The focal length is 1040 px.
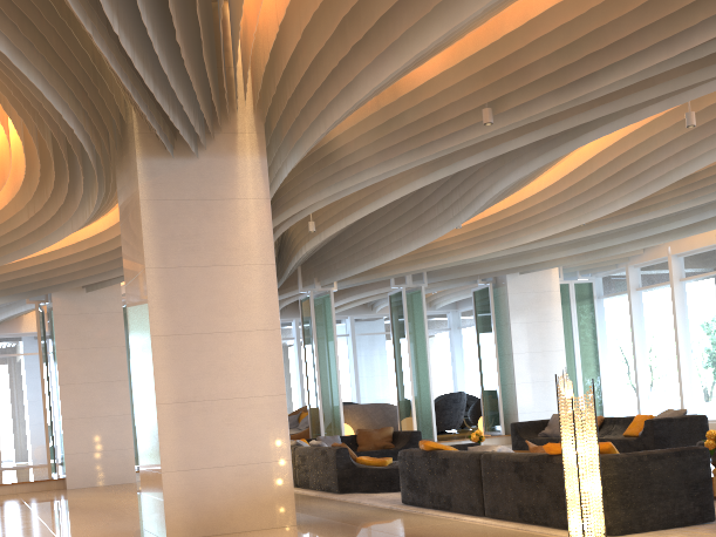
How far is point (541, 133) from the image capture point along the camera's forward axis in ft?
33.8

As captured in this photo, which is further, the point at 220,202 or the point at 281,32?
the point at 220,202

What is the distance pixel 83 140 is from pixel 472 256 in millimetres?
10465

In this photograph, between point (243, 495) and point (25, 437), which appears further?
point (25, 437)

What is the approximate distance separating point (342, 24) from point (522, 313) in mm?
14648

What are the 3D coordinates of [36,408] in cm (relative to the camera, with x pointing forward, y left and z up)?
(2533, 799, -346)

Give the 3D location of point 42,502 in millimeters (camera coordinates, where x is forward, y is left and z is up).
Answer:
(15322, 4792, -3532)

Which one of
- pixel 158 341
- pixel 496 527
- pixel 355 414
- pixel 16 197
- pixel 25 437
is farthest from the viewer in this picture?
pixel 25 437

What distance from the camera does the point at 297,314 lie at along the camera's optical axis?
90.6ft

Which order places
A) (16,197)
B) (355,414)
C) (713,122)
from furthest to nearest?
(355,414) → (16,197) → (713,122)

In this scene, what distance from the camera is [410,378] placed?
21044 millimetres

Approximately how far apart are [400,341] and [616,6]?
14148mm

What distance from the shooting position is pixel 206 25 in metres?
8.83

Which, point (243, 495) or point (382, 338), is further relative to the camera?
point (382, 338)

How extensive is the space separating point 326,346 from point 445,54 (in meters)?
12.3

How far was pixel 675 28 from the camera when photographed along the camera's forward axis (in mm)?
7875

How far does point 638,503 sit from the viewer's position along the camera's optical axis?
291 inches

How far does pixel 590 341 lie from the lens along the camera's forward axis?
22.9 meters

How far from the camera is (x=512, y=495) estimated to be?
8522 mm

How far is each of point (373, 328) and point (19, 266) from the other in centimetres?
1312

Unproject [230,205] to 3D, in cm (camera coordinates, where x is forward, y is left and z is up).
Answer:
(989, 121, 58)

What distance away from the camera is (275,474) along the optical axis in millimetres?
9645

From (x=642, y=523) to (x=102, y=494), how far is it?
1080 cm
